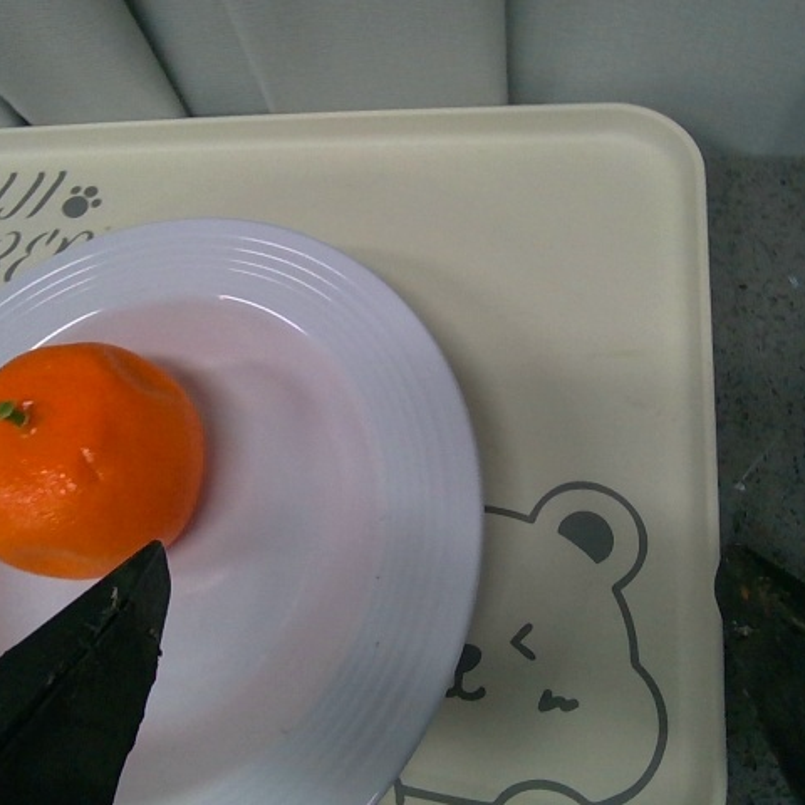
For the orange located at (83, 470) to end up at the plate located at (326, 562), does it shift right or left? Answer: right
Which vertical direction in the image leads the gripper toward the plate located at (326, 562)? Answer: down
